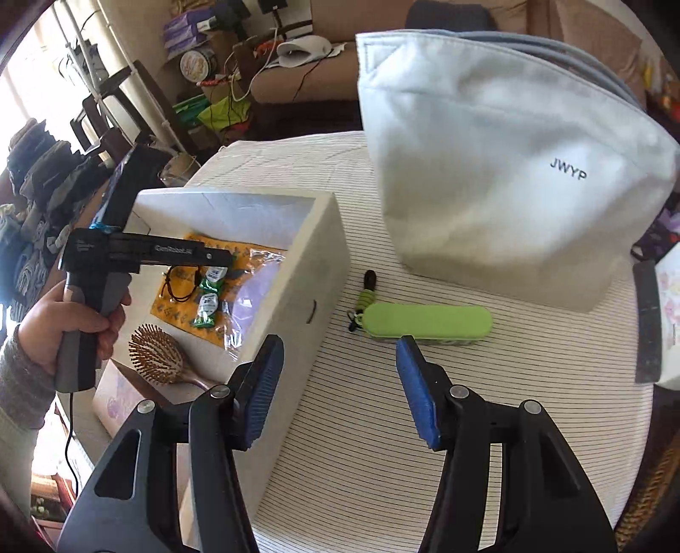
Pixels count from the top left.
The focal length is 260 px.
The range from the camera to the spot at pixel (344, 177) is 0.354 m.
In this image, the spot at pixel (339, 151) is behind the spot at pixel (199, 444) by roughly 0.337 m.
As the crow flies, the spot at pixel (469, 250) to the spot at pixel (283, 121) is 1.044 m.
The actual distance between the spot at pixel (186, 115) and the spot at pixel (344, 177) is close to 1.474 m.
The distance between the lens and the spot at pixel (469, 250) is 0.206 m.
